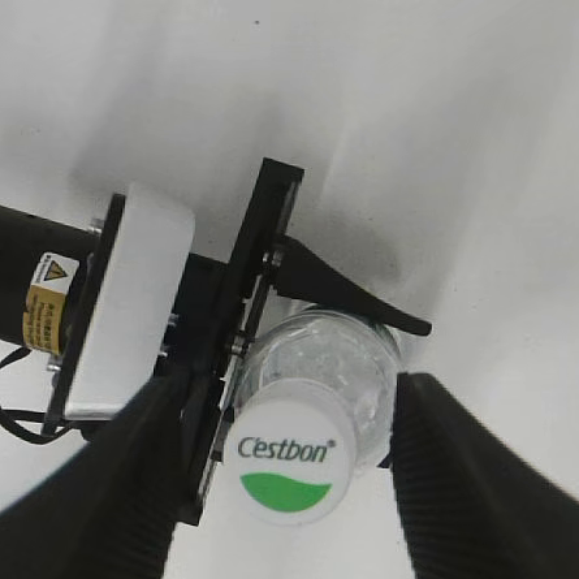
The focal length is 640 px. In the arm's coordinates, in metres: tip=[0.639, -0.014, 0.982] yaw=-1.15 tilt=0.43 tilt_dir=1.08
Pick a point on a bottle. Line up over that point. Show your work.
Bottle: pixel (315, 389)
Where the gripper would land: (319, 387)
Offset right in the picture ≈ -0.001 m
Offset up in the picture ≈ -0.002 m
Picture right, in the arm's axes = (cos(yaw), sin(yaw)) = (cos(-1.15), sin(-1.15)) = (0.408, -0.913)
Picture up, in the arm's axes = (-sin(yaw), cos(yaw)) = (0.913, 0.408)
Move = offset right · picture right + offset up · picture up = -0.001 · (0.408, -0.913) + (-0.002) · (0.913, 0.408) = (-0.002, 0.000) m
New position = tip + move = (0.639, -0.014) + (-0.002, 0.000) = (0.637, -0.014) m
Length of the move = √((-0.002)² + 0.000²) = 0.002 m
Lined up before the move (within 0.02 m)? 0.002 < 0.02, so yes
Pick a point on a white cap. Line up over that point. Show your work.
White cap: pixel (289, 443)
Where the gripper would land: (319, 387)
Offset right in the picture ≈ -0.005 m
Offset up in the picture ≈ -0.012 m
Picture right, in the arm's axes = (cos(yaw), sin(yaw)) = (cos(-1.15), sin(-1.15)) = (0.408, -0.913)
Picture up, in the arm's axes = (-sin(yaw), cos(yaw)) = (0.913, 0.408)
Move = offset right · picture right + offset up · picture up = -0.005 · (0.408, -0.913) + (-0.012) · (0.913, 0.408) = (-0.013, 0.000) m
New position = tip + move = (0.639, -0.014) + (-0.013, 0.000) = (0.626, -0.014) m
Length of the move = √((-0.013)² + 0.000²) = 0.013 m
Lined up before the move (within 0.02 m)? 0.013 < 0.02, so yes
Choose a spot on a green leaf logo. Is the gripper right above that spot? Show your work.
Green leaf logo: pixel (281, 493)
Where the gripper would land: (319, 387)
Offset right in the picture ≈ -0.007 m
Offset up in the picture ≈ -0.024 m
Picture right, in the arm's axes = (cos(yaw), sin(yaw)) = (cos(-1.15), sin(-1.15)) = (0.408, -0.913)
Picture up, in the arm's axes = (-sin(yaw), cos(yaw)) = (0.913, 0.408)
Move = offset right · picture right + offset up · picture up = -0.007 · (0.408, -0.913) + (-0.024) · (0.913, 0.408) = (-0.025, -0.003) m
New position = tip + move = (0.639, -0.014) + (-0.025, -0.003) = (0.614, -0.017) m
Length of the move = √((-0.025)² + (-0.003)²) = 0.025 m
Lined up (within 0.02 m)? 0.025 ≥ 0.02, so no
